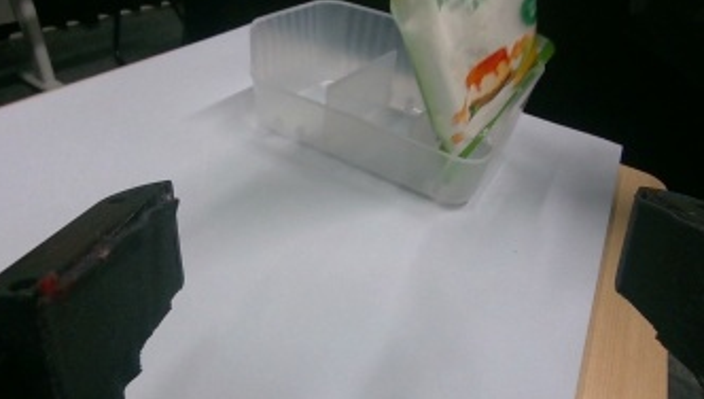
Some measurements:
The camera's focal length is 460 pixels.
Give me the depth of the pouch. Roughly is fine. Reply in plain English.
Answer: It's roughly 303 millimeters from the lens.
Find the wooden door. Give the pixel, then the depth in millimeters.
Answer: This photo doesn't show any wooden door.
So is the divided tray @ 331,111 further from the camera than 800 millimeters, would you say?
Answer: no
